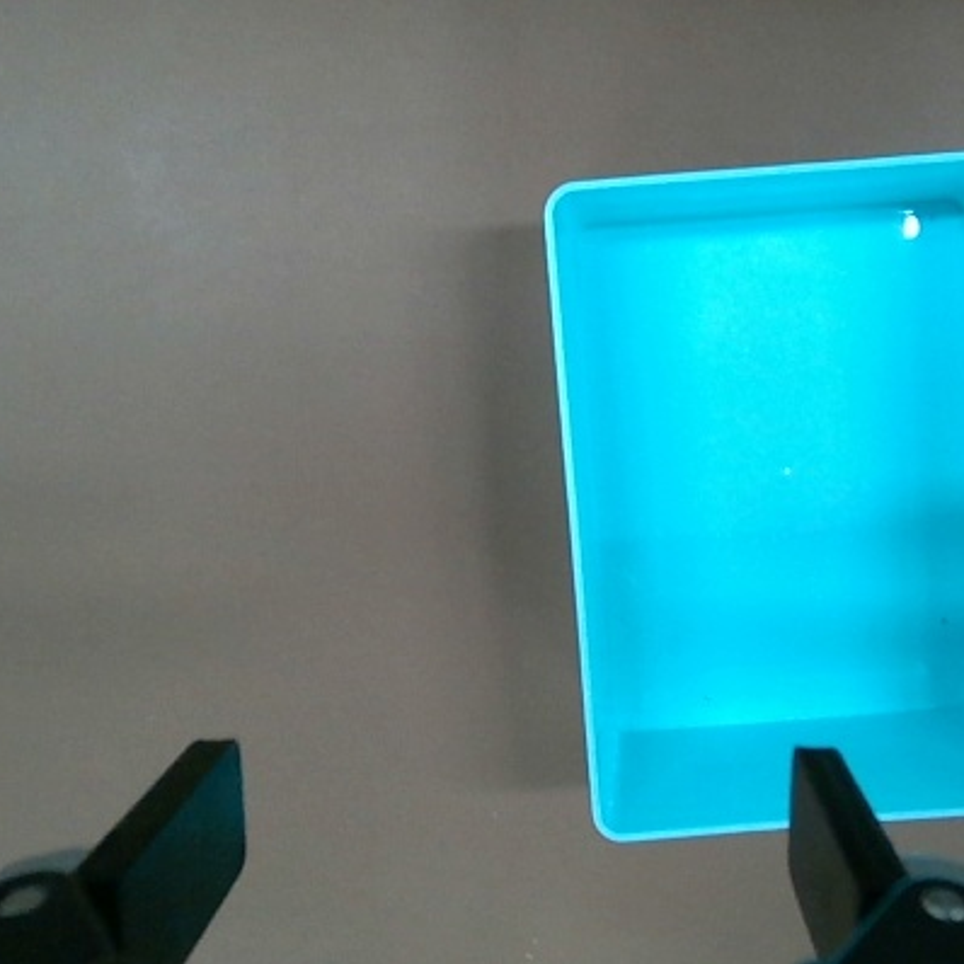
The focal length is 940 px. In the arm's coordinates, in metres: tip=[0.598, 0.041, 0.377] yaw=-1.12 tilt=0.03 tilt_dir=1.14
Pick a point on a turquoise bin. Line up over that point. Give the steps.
Turquoise bin: pixel (815, 357)
Where the gripper would land: (569, 505)
Error right in the picture ≈ 0.136 m
Error up in the picture ≈ 0.064 m
Picture right, in the arm's axes = (cos(yaw), sin(yaw)) = (cos(-1.12), sin(-1.12)) = (0.436, -0.900)
Picture up, in the arm's axes = (-sin(yaw), cos(yaw)) = (0.900, 0.436)
Move = error right × picture right + error up × picture up = 0.136 × (0.436, -0.900) + 0.064 × (0.900, 0.436) = (0.117, -0.094) m
Goal = tip + move = (0.598, 0.041) + (0.117, -0.094) = (0.715, -0.053) m
Distance to move = √(0.117² + (-0.094)²) = 0.150 m
Lined up to begin with (within 0.02 m)? 0.150 ≥ 0.02, so no
